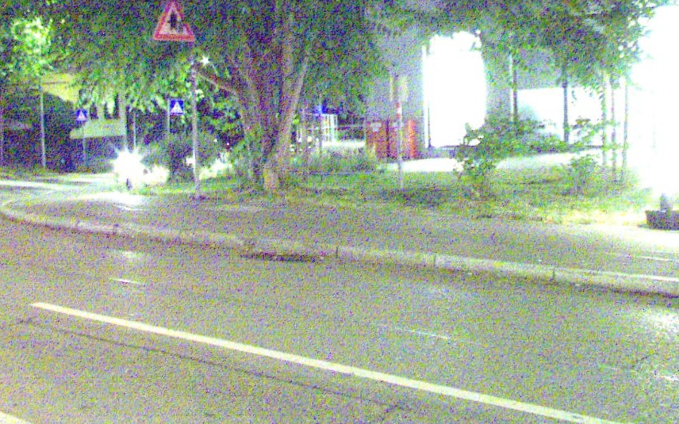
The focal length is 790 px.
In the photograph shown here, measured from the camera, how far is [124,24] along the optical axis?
465 inches

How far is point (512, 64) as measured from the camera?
44.6 ft

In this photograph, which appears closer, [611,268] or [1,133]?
[611,268]

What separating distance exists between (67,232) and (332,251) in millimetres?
4040

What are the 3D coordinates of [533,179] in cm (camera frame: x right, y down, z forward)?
(342, -60, 1507)

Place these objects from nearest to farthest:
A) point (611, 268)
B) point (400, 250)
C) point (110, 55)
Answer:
point (611, 268) → point (400, 250) → point (110, 55)

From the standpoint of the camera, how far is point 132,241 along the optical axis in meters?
9.74

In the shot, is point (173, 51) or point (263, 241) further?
point (173, 51)

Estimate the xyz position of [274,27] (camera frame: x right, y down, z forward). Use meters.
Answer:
(-1.09, -3.02, 13.14)

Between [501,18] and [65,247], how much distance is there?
7422mm

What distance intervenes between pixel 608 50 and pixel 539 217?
2.34 meters

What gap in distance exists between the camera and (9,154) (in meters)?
36.1

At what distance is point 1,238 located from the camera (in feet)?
32.5

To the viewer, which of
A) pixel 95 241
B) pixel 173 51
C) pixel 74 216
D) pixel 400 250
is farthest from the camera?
pixel 173 51

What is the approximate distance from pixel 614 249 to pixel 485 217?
2272 millimetres

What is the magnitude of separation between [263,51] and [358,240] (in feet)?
16.0

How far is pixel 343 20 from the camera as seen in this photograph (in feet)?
36.5

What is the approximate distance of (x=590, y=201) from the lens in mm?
11474

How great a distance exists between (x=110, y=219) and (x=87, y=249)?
5.58ft

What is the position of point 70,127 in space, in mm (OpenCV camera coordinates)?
(-13389, -4035, 37836)

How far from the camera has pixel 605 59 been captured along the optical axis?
10.8 m

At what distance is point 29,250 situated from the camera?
8871 millimetres

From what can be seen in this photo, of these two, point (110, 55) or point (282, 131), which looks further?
point (110, 55)
